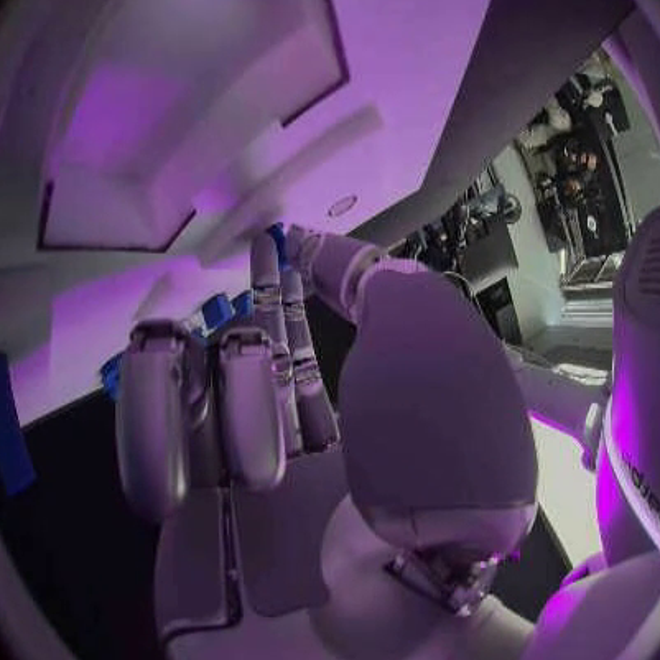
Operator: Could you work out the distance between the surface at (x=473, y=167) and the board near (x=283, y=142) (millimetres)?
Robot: ~296 millimetres
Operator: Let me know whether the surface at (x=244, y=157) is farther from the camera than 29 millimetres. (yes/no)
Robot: yes
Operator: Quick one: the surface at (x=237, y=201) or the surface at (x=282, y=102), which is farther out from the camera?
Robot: the surface at (x=237, y=201)
